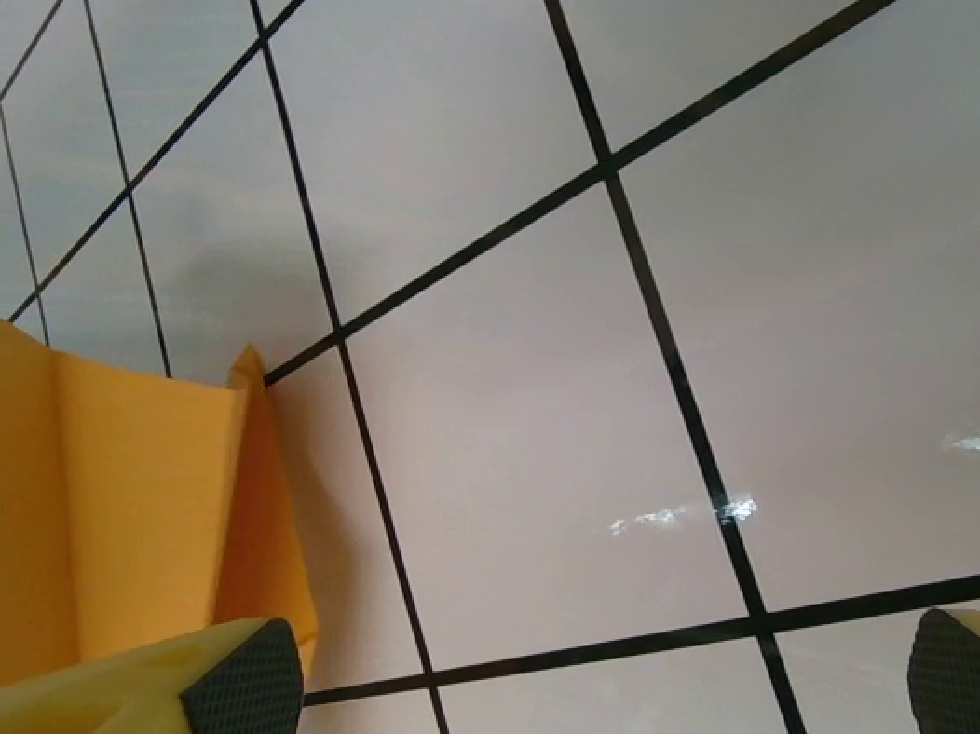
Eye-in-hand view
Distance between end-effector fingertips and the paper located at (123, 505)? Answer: 163 millimetres.
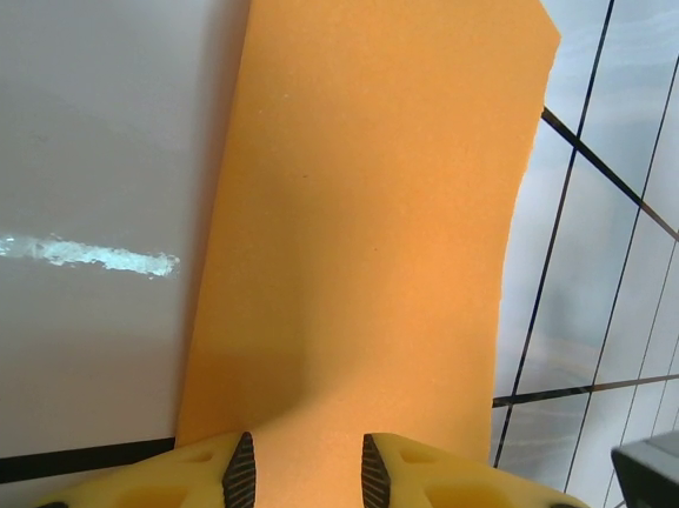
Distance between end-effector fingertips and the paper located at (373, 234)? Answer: 50 millimetres.
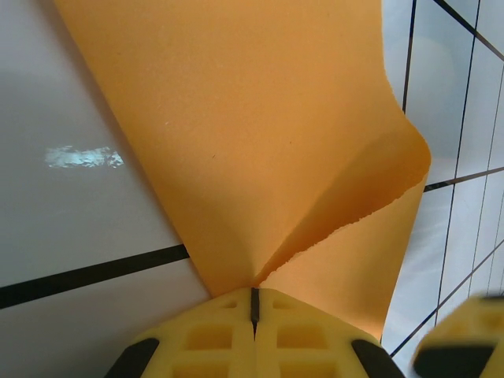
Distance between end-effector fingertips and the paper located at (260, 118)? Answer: 55 millimetres.
